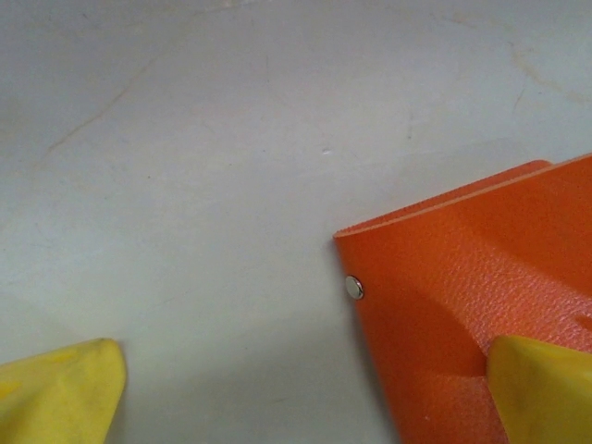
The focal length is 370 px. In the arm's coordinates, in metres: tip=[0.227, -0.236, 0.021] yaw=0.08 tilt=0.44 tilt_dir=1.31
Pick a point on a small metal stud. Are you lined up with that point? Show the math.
Small metal stud: at (354, 287)
Where the gripper would land: (298, 346)
Error right in the picture: about 0.013 m
Error up in the picture: about 0.018 m
Picture right, in the arm's axes = (cos(yaw), sin(yaw)) = (cos(0.08), sin(0.08)) = (0.997, 0.080)
Picture up, in the arm's axes = (-sin(yaw), cos(yaw)) = (-0.080, 0.997)
Move = error right * picture right + error up * picture up = 0.013 * (0.997, 0.080) + 0.018 * (-0.080, 0.997) = (0.012, 0.019) m
Target = tip + move = (0.227, -0.236) + (0.012, 0.019) = (0.239, -0.217) m
Length of the move = sqrt(0.012^2 + 0.019^2) = 0.022 m
Lined up (within 0.02 m)? 0.022 >= 0.02, so no
